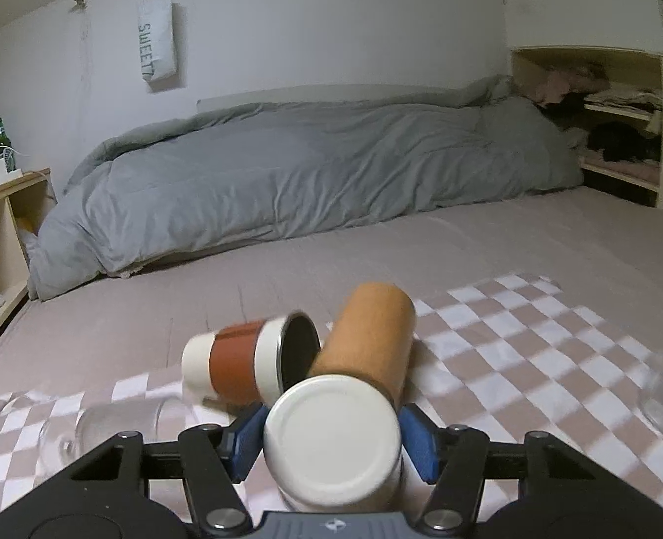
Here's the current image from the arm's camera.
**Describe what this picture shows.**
A gripper holds a white-ended object above a checkered cloth with cups lying on it, with a rumpled grey quilt and shelves in the background.

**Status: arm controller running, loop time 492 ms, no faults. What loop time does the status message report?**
492 ms

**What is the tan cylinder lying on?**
The tan cylinder is lying on the checkered cloth.

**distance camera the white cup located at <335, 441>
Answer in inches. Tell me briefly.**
Along the camera's viewing axis, the white cup located at <335, 441> is 4.8in out.

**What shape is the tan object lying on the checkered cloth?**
A cylinder

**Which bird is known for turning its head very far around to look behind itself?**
An owl

